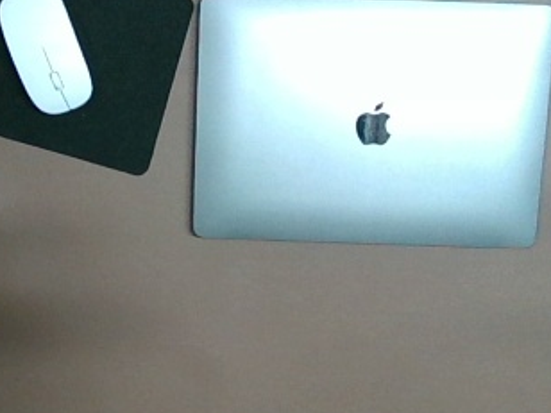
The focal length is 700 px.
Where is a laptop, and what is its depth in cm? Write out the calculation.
Location: (360, 120)
Edges: (197, 115), (544, 127)
Size in the image = √((544 − 197)² + (127 − 115)²) = 347 px
True size ≈ 30.0 cm
Distance = focal length × true size ÷ size in the image = 700 × 30.0 ÷ 347 = 60.5 cm
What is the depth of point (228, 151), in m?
0.607
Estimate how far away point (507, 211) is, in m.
0.606
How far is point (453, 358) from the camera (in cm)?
63.0
